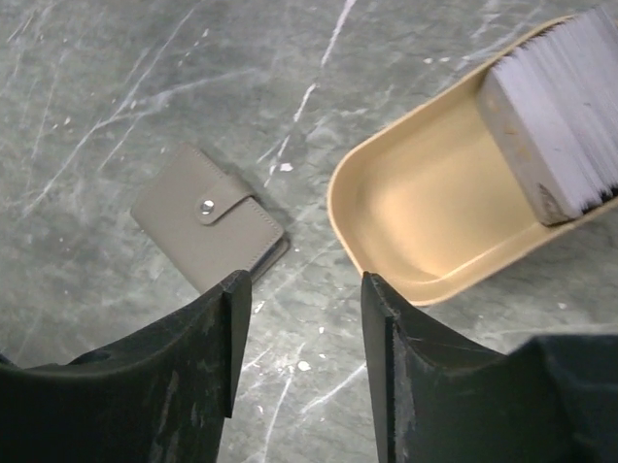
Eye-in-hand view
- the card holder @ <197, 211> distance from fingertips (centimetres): 17.5
